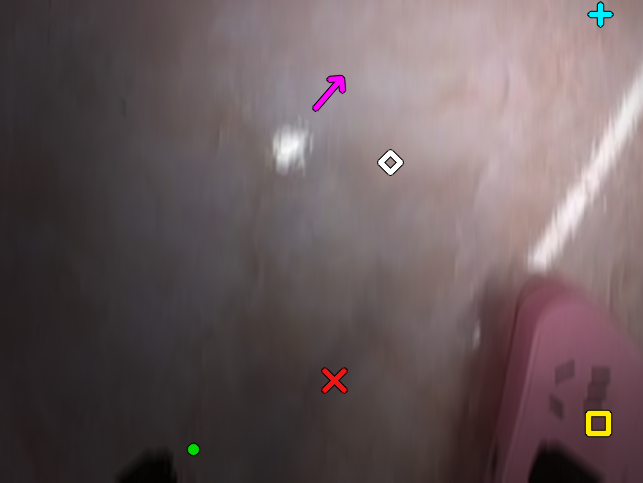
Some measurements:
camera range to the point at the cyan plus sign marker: 14.4 cm
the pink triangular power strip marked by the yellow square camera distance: 12.9 cm
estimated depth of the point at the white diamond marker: 15.9 cm
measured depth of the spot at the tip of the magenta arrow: 15.7 cm
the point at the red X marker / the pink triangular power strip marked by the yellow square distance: 10.3 cm
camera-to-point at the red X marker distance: 17.1 cm
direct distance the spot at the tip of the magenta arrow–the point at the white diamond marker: 3.6 cm
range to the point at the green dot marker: 18.0 cm
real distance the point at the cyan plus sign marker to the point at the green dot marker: 25.9 cm
